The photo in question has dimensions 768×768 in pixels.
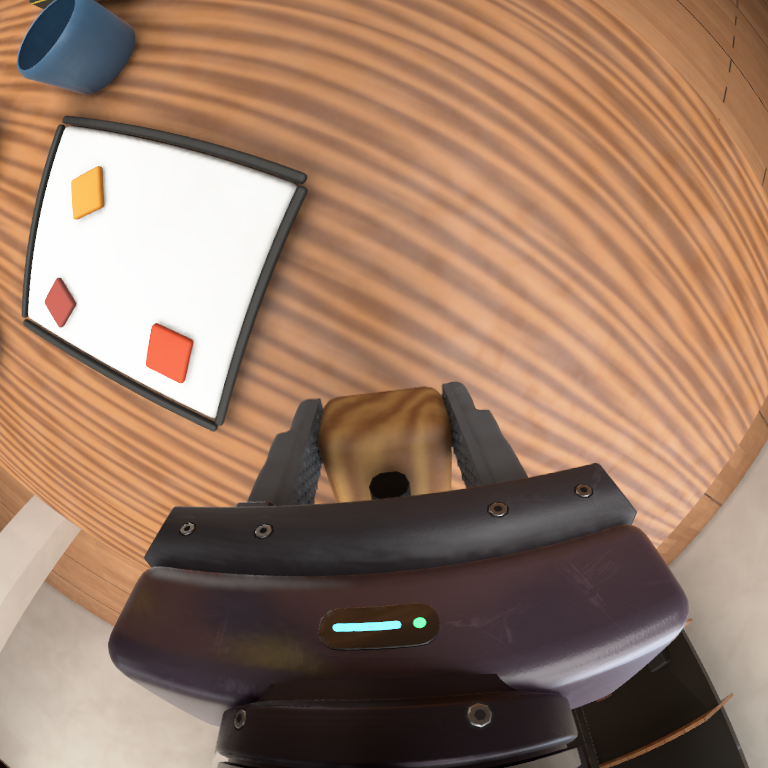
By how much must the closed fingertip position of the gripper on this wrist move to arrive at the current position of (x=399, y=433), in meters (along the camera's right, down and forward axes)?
(0.006, 0.007, -0.032)

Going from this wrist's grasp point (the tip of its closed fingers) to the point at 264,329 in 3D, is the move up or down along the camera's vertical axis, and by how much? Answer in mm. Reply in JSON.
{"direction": "up", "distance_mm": 54}

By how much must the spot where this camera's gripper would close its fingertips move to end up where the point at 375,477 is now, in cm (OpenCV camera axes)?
(-0.3, 2.6, -2.7)

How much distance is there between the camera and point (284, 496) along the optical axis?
9.8 centimetres

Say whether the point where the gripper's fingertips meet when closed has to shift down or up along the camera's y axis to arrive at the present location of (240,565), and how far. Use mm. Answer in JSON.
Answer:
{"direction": "down", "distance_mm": 25}

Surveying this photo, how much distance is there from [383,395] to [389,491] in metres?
0.042

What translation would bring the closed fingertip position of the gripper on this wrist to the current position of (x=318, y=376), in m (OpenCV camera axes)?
(-0.051, -0.018, 0.107)

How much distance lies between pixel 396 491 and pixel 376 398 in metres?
0.041

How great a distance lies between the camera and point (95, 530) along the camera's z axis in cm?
36.0

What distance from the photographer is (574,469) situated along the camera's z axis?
0.073 m

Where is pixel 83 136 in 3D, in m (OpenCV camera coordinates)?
(-0.259, -0.213, 0.164)

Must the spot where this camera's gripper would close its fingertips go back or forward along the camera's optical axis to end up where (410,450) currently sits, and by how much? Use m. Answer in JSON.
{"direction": "back", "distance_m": 0.031}

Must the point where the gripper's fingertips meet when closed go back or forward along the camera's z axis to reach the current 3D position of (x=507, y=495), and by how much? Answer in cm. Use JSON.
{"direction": "back", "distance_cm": 9.3}

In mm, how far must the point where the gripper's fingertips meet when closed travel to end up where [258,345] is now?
143

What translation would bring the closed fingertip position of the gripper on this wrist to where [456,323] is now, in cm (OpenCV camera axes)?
(5.5, -5.7, 9.2)

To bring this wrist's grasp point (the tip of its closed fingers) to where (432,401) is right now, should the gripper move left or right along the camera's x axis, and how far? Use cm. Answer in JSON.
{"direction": "right", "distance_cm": 2.0}

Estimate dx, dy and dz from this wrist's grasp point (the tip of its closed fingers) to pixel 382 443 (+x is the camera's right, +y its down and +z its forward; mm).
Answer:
(0, 11, -32)

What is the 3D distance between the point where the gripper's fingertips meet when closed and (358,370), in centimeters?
11.0

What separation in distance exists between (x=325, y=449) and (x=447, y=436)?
48mm

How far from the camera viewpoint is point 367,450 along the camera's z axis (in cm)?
13.2
